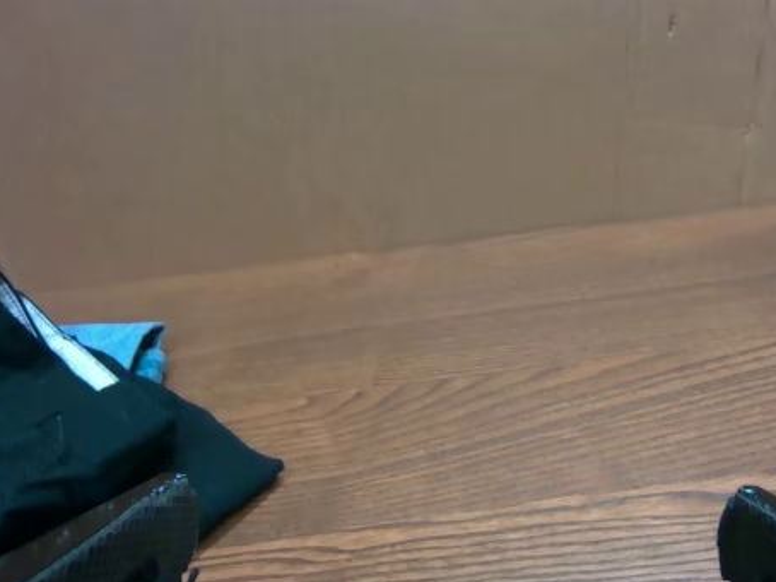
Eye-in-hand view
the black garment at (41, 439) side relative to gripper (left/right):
left
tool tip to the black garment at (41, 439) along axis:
14 cm
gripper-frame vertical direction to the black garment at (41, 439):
down
